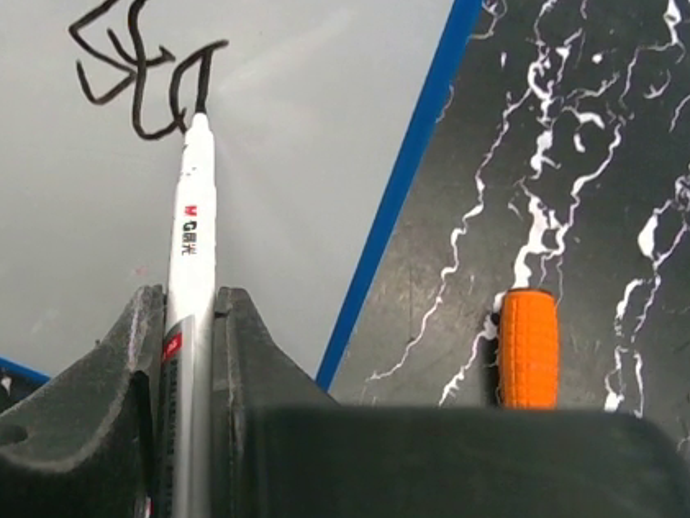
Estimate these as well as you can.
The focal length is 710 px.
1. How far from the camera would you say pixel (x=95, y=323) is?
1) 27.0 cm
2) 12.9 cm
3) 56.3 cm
1
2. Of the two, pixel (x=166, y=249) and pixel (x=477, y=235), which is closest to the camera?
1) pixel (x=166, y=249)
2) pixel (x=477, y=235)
1
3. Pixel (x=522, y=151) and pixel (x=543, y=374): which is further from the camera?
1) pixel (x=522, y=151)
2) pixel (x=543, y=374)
1
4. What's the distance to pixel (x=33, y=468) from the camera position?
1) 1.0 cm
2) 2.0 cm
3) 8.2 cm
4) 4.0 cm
4
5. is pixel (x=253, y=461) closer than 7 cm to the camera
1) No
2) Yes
2
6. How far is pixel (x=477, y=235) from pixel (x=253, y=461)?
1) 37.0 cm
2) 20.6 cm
1
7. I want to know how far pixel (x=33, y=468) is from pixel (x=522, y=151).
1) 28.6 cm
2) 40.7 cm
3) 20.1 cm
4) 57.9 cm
2
